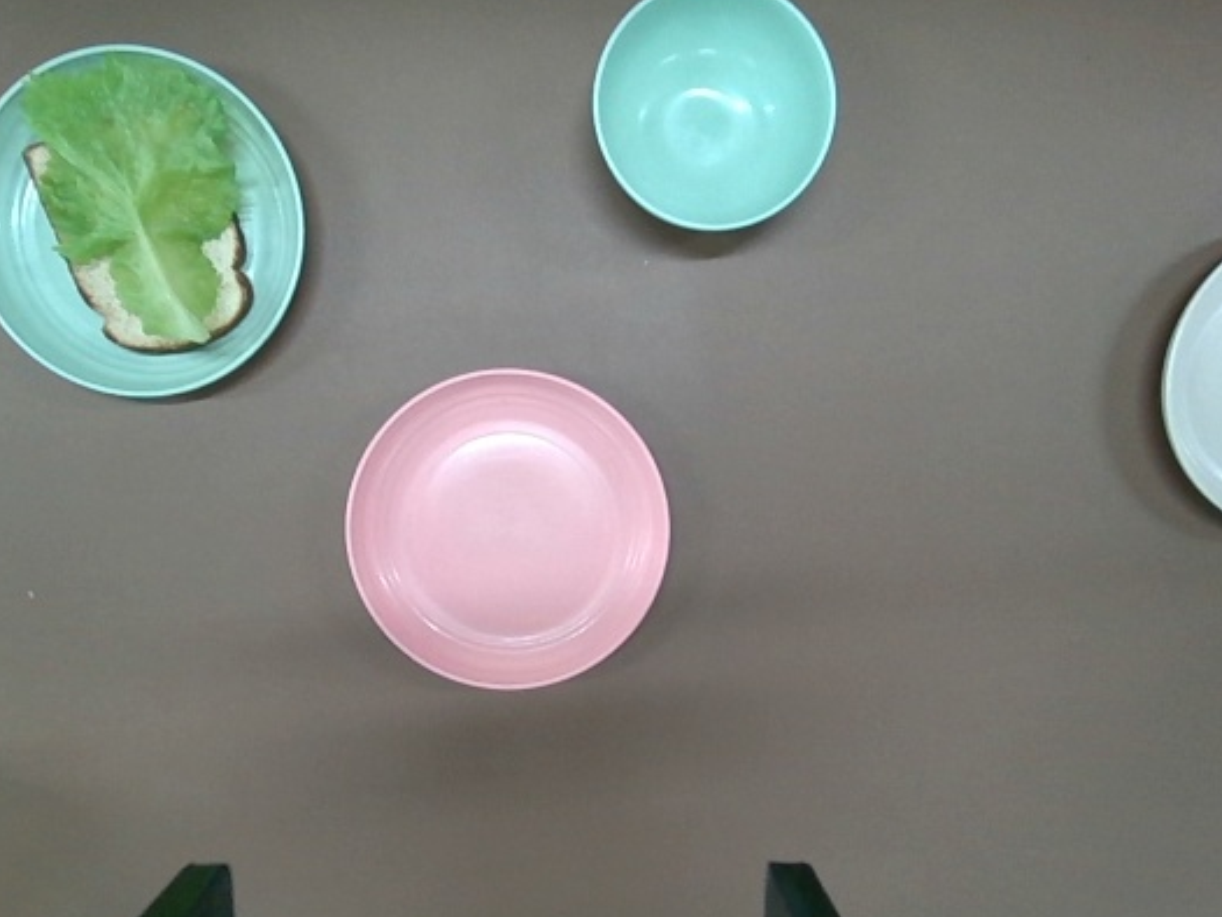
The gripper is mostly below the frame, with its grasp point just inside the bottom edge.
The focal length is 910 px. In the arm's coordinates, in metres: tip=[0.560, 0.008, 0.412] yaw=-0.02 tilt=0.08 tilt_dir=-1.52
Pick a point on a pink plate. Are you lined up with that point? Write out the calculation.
Pink plate: at (508, 520)
Going straight down, the gripper lands at: (539, 534)
Error right in the image ≈ -0.019 m
Error up in the image ≈ 0.010 m
Image right, in the arm's axes = (cos(yaw), sin(yaw)) = (cos(-0.02), sin(-0.02)) = (1.000, -0.020)
Image up, in the arm's axes = (-sin(yaw), cos(yaw)) = (0.020, 1.000)
Move = error right · image right + error up · image up = -0.019 · (1.000, -0.020) + 0.010 · (0.020, 1.000) = (-0.019, 0.010) m
Target = tip + move = (0.560, 0.008) + (-0.019, 0.010) = (0.541, 0.018) m
Distance to move = √((-0.019)² + 0.010²) = 0.021 m
Lined up (within 0.02 m)? 0.021 ≥ 0.02, so no
